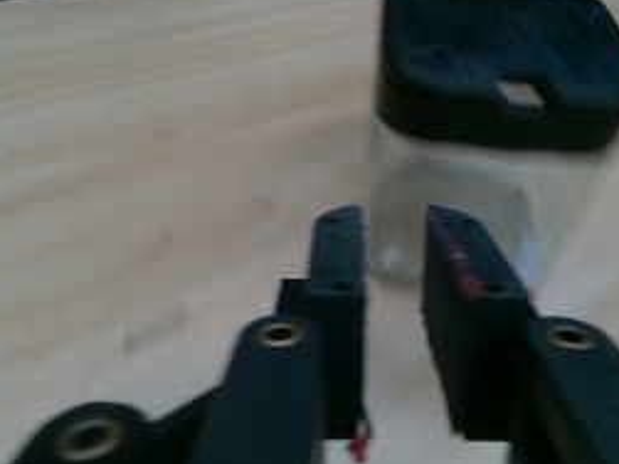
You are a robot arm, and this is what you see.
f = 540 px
- The spot at pixel [578, 280]: how much farther than the jar at [489, 174]?
- 4.4 cm.
- From where the camera is, is the spot at pixel [422, 191] the more distant one compared to the spot at pixel [57, 62]?
- No.
- Depth of the spot at pixel [346, 188] from the viewer?
- 23.0 cm.
- Identify the one closer to the camera: the spot at pixel [511, 156] or the spot at pixel [344, 1].
- The spot at pixel [511, 156].
- Checking: how far is the spot at pixel [20, 388] from my camera right now?
- 16.7 cm.
- Kindly provide the distance between the jar at [489, 174] and the spot at pixel [511, 156].
- 0.9 cm.
- Any idea how far the spot at pixel [344, 1] is from the spot at pixel [20, 388]?
- 29.7 cm.
